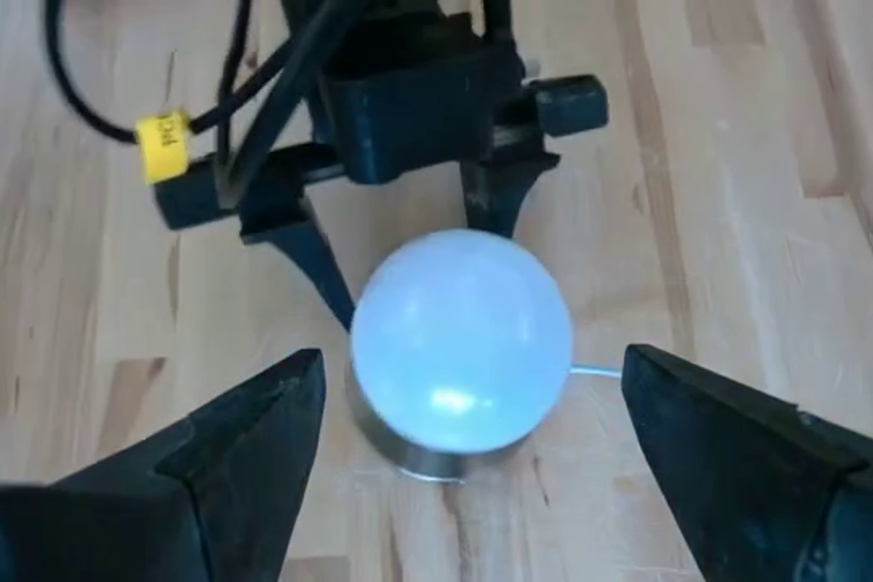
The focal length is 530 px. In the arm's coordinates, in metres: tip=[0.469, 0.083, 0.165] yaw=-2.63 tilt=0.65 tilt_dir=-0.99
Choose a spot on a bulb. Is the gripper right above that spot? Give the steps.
Bulb: pixel (461, 338)
Where the gripper would land: (480, 392)
Offset right in the picture ~ -0.004 m
Offset up in the picture ~ 0.013 m
Picture right, in the arm's axes = (cos(yaw), sin(yaw)) = (cos(-2.63), sin(-2.63)) = (-0.872, -0.490)
Picture up, in the arm's axes = (-sin(yaw), cos(yaw)) = (0.490, -0.872)
Move = offset right * picture right + offset up * picture up = -0.004 * (-0.872, -0.490) + 0.013 * (0.490, -0.872) = (0.010, -0.009) m
Target = tip + move = (0.469, 0.083) + (0.010, -0.009) = (0.479, 0.074) m
Distance to move = sqrt(0.010**2 + (-0.009)**2) = 0.013 m
Lined up (within 0.02 m)? 0.013 < 0.02, so yes
